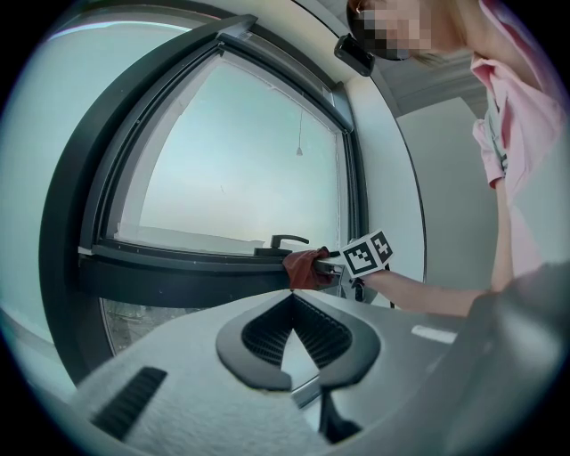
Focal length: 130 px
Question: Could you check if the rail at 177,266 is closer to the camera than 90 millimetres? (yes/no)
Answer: no

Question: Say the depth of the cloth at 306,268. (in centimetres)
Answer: 32.8 centimetres

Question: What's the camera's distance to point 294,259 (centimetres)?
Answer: 33.8 centimetres

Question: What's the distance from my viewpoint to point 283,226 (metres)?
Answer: 0.434 metres

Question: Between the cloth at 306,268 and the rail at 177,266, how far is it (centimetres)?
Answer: 27.8 centimetres

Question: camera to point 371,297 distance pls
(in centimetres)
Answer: 26.6 centimetres

